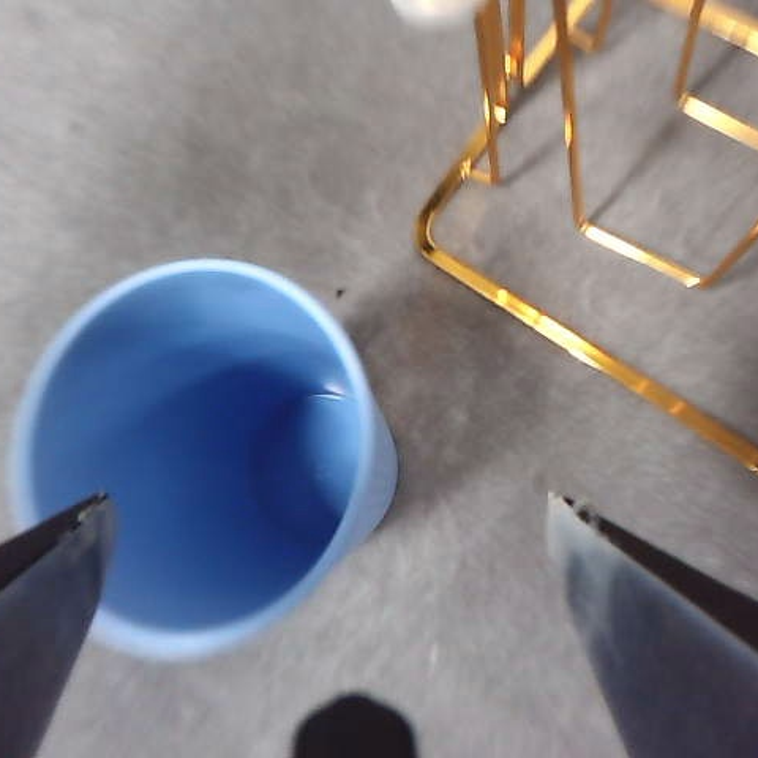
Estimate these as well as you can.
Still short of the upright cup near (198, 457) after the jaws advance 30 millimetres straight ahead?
Yes.
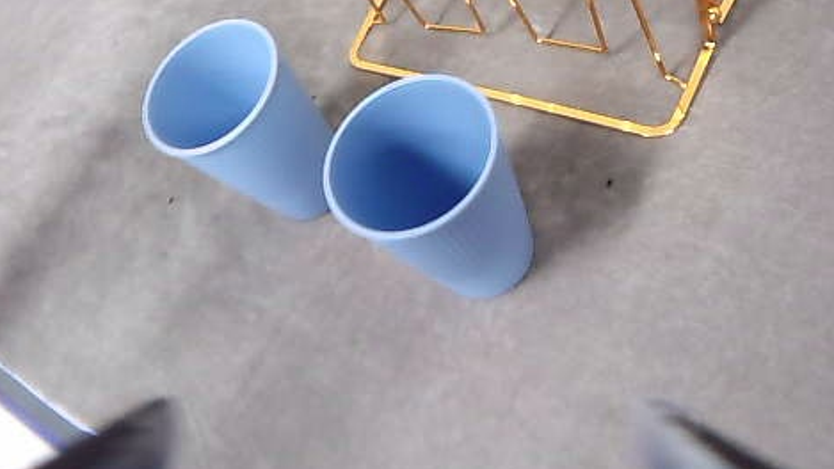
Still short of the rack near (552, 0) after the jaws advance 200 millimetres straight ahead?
Yes.
